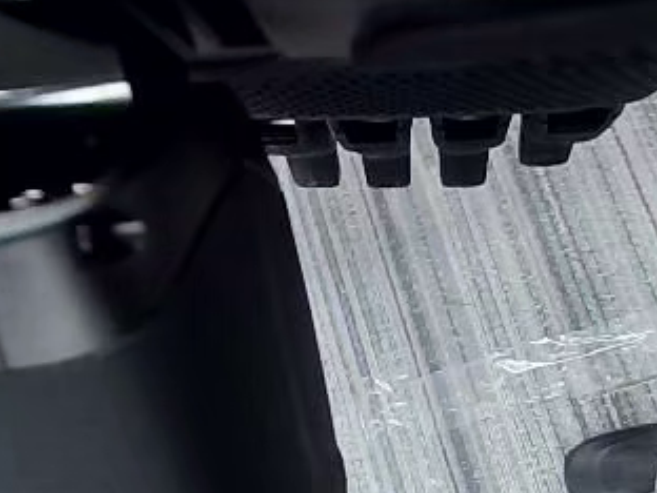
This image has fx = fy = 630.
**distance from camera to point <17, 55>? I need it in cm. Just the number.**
5.4

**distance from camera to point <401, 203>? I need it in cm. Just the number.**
66.4

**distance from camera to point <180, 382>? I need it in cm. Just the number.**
5.3

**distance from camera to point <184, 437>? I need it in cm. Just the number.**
5.4

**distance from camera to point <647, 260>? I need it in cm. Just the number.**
55.9

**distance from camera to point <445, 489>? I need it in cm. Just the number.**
59.4

